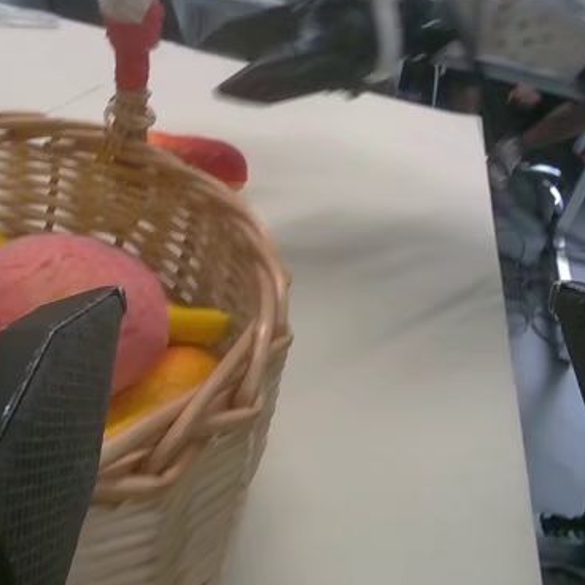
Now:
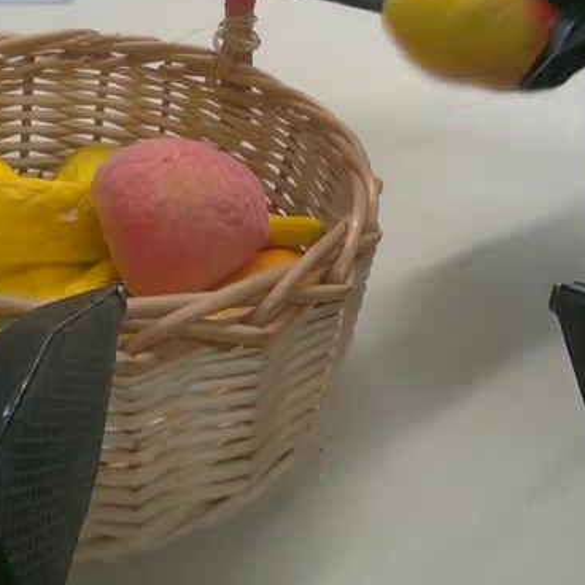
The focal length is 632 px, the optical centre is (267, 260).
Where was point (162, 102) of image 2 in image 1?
[50, 180]
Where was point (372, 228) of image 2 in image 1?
[282, 330]
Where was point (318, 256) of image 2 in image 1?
[224, 377]
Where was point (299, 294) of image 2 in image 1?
[203, 427]
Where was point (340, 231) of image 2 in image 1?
[248, 341]
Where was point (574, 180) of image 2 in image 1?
[475, 237]
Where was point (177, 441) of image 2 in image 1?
out of view
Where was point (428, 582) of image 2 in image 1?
out of view
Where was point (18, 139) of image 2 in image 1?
out of view
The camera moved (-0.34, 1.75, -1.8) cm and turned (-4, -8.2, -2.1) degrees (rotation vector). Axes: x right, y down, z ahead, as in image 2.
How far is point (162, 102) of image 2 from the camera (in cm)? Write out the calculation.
Match in image 1: (50, 180)
Lens distortion: small
Without the rotation = (50, 180) rotated by (4, 8.2, 2.1) degrees = (149, 132)
Disparity in y = 132 - 102 = 30 px
Pixels from centre = 132 - 260 = -128 px
Depth = (focal length × move down - pixels from centre × move ahead) / disparity = (632 × 1.75 - (-128) × (-1.8)) / 30 = (1106 - 230.4) / 30 = 875.6 / 30 = 29.2 cm
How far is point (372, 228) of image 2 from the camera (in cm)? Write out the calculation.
Match in image 1: (282, 330)
Lens distortion: small
Without the rotation = (282, 330) rotated by (4, 8.2, 2.1) degrees = (371, 288)
Disparity in y = 288 - 228 = 60 px
Pixels from centre = 288 - 260 = 28 px
Depth = (focal length × move down - pixels from centre × move ahead) / disparity = (632 × 1.75 - 28 × (-1.8)) / 60 = (1106 - (-50.4)) / 60 = 1156.4 / 60 = 19.3 cm
